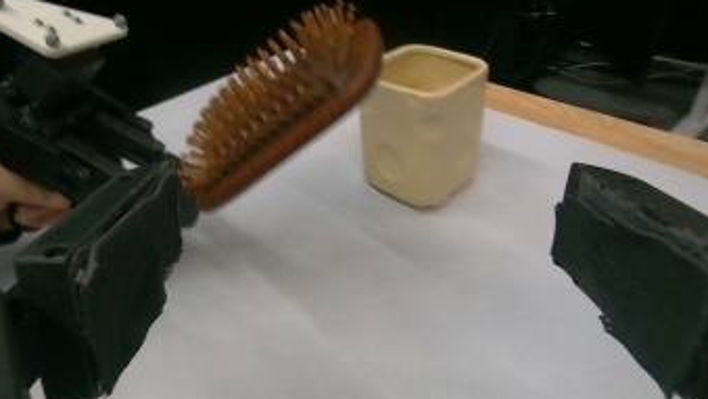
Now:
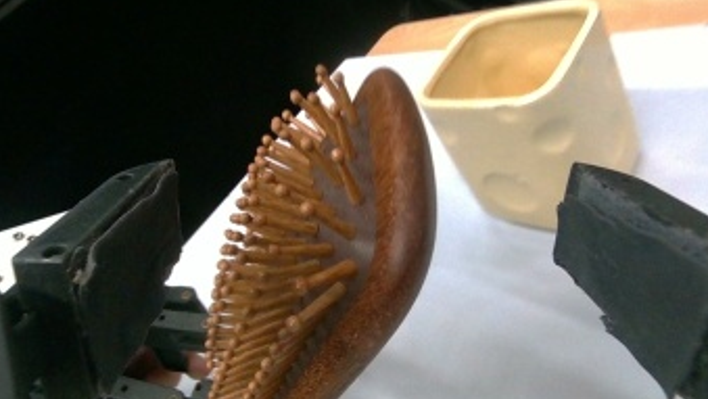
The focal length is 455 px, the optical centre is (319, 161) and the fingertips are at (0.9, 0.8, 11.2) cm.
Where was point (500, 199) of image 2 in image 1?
[381, 166]
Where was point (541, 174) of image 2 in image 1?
[415, 153]
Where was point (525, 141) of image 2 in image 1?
[415, 124]
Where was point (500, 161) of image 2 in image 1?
[393, 135]
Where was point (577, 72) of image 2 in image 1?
[460, 94]
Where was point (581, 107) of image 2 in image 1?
[455, 117]
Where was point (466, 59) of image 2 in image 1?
[398, 66]
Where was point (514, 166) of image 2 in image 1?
[401, 141]
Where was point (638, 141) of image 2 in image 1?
[475, 169]
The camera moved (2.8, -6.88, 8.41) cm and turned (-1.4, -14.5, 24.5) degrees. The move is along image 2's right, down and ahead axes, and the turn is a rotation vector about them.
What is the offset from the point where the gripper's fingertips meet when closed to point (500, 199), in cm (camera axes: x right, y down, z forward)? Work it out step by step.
Same point in image 1: (381, 166)
Lens distortion: small
Corrected for the turn = (381, 166) rotated by (1.4, 14.5, -24.5) degrees = (495, 102)
Shift in y = 102 − 199 = -97 px
Pixels from centre = 102 − 161 = -59 px
Depth = (focal length × move down − pixels from centre × move ahead) / shift = (455 × (-6.88) − (-59) × 8.41) / (-97) = (-3130.4 − (-496.19)) / (-97) = -2634.21 / (-97) = 27.2 cm
Right of the camera = (x − centre x) × depth / focal length = (500 − 319) × 27.2 / 455 = 10.8 cm
Down from the camera = (y − centre y) × depth / focal length = (199 − 161) × 27.2 / 455 = 2.3 cm
Offset = (right, down, depth) − fingertips = (10.8, 2.3, 27.2) − (0.9, 0.8, 11.2) = (9.9, 1.5, 16.0) cm
Would closing now pinch that exact spot? no
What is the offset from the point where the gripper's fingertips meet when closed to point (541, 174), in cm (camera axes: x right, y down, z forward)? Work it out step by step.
Same point in image 1: (415, 153)
Lens distortion: small
Corrected for the turn = (415, 153) rotated by (1.4, 14.5, -24.5) degrees = (525, 72)
Shift in y = 72 − 174 = -102 px
Pixels from centre = 72 − 161 = -89 px
Depth = (focal length × move down − pixels from centre × move ahead) / shift = (455 × (-6.88) − (-89) × 8.41) / (-102) = (-3130.4 − (-748.49)) / (-102) = -2381.91 / (-102) = 23.4 cm
Right of the camera = (x − centre x) × depth / focal length = (541 − 319) × 23.4 / 455 = 11.4 cm
Down from the camera = (y − centre y) × depth / focal length = (174 − 161) × 23.4 / 455 = 0.7 cm
Offset = (right, down, depth) − fingertips = (11.4, 0.7, 23.4) − (0.9, 0.8, 11.2) = (10.5, -0.1, 12.2) cm
Would closing now pinch that exact spot? no
